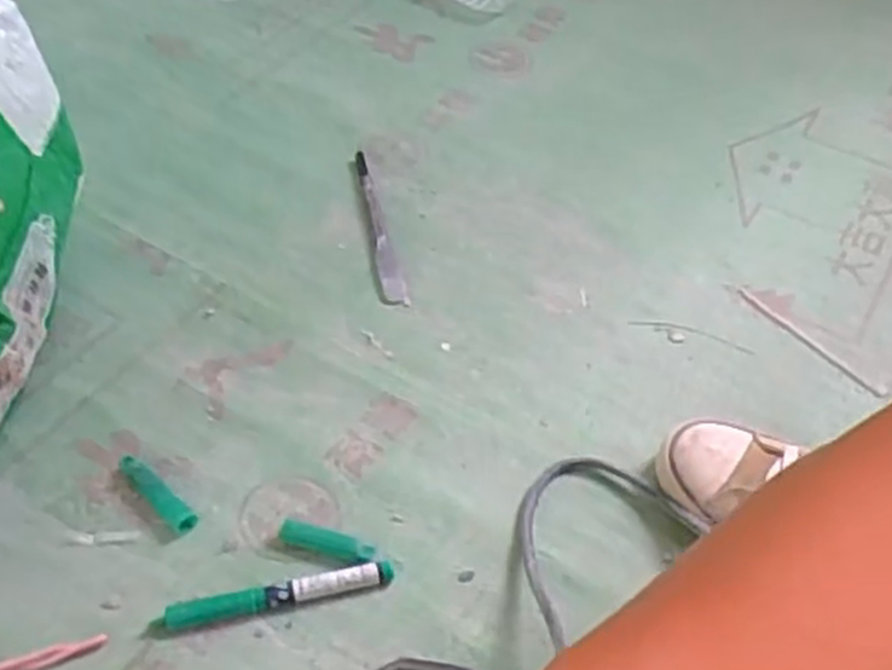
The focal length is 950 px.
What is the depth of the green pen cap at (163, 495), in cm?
67.7
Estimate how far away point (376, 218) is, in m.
0.873
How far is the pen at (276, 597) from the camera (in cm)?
63.0
